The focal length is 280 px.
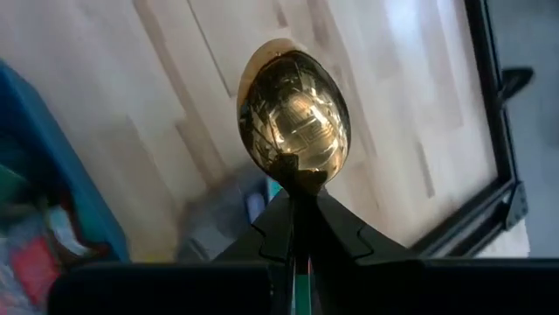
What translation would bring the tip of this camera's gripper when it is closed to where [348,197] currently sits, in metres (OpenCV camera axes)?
(0.076, 0.032, 0.242)

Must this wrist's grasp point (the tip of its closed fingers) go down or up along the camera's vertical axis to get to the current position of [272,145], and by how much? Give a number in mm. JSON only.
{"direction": "up", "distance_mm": 22}

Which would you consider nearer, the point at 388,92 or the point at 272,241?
the point at 272,241

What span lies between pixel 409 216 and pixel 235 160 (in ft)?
0.855

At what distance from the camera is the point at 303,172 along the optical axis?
96 mm

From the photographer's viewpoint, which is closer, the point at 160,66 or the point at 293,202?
the point at 293,202

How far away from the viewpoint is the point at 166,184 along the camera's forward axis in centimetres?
26.7

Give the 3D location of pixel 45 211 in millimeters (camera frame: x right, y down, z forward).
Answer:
(-166, 39, 200)

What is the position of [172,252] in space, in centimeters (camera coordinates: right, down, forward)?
(-10.3, 9.3, 27.5)

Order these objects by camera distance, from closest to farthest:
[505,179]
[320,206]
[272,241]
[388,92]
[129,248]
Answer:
1. [272,241]
2. [320,206]
3. [129,248]
4. [388,92]
5. [505,179]

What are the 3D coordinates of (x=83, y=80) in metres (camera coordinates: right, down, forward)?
(-0.161, -0.062, 0.232)

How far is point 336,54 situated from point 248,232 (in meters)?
0.293

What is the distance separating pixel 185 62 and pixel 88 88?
0.271 feet

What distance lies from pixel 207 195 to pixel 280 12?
200 mm

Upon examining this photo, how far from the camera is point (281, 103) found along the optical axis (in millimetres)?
94

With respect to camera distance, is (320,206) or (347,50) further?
(347,50)

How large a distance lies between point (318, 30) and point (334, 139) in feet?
0.821

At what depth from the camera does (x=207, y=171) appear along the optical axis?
0.280 m

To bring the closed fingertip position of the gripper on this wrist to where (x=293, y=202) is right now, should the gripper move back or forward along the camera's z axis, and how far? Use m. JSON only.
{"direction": "back", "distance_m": 0.017}

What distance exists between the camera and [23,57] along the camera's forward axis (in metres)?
0.216

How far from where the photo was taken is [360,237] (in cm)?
6.7

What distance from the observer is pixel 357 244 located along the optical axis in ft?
0.211

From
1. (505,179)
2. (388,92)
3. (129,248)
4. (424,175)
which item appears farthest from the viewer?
(505,179)

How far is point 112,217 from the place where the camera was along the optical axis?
0.243 m

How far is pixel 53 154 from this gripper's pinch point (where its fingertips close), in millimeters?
170

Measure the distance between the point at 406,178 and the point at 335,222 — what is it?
0.346m

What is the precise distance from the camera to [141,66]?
248mm
